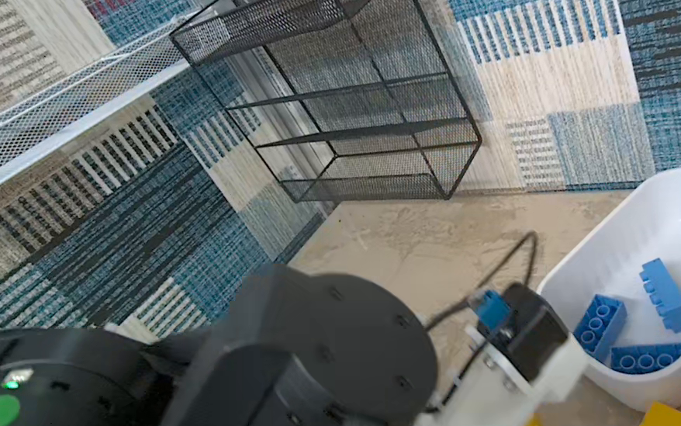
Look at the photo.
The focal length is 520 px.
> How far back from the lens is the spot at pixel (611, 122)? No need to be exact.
about 24 inches
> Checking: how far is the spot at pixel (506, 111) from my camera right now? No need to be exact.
about 28 inches
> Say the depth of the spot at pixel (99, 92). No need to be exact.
about 32 inches
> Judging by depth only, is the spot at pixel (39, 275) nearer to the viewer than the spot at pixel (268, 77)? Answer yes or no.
yes
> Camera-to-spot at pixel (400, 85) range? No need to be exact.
about 31 inches
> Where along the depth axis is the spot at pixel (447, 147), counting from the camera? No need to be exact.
about 31 inches
